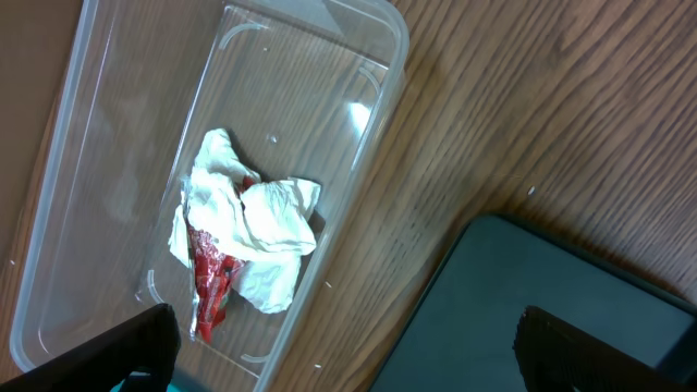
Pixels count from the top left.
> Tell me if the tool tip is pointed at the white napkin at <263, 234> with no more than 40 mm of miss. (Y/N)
N
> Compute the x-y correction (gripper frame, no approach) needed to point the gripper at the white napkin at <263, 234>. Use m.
The gripper should go 0.062 m to the left and 0.064 m down.
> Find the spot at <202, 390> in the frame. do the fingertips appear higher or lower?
The fingertips are higher in the frame.
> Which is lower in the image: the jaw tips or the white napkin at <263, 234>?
The jaw tips are lower in the image.
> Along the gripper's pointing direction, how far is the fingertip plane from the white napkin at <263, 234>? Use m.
Close to 0.152 m.
